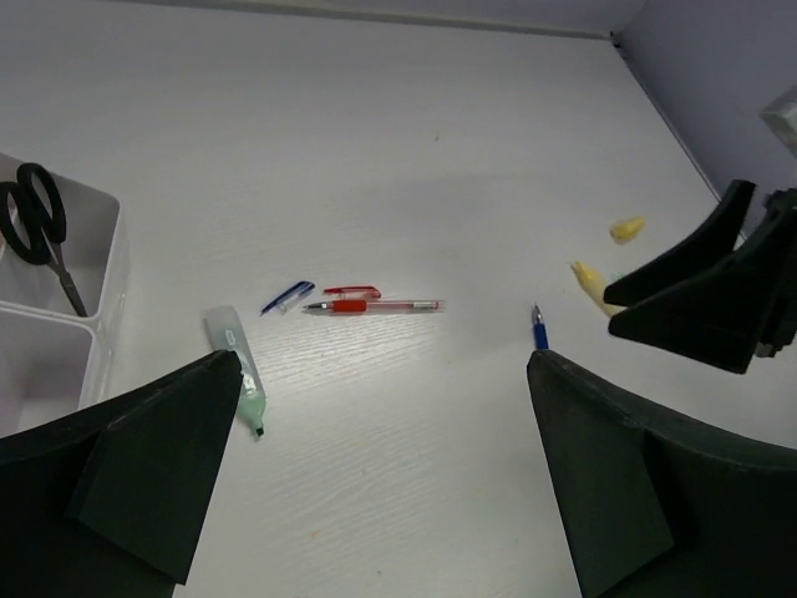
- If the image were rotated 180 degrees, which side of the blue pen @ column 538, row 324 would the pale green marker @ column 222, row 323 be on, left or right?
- Right
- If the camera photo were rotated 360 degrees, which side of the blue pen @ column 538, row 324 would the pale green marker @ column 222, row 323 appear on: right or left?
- Left
